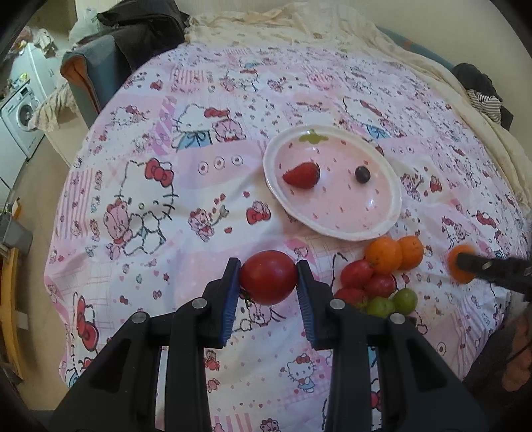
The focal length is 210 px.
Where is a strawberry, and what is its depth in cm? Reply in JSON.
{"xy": [303, 176], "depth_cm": 24.8}
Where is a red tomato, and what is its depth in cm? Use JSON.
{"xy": [268, 275], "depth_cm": 10.5}
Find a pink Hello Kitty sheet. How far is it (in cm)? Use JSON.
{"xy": [165, 195], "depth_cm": 22.1}
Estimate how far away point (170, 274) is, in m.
0.17
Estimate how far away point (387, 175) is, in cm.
27.0
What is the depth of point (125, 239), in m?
0.20
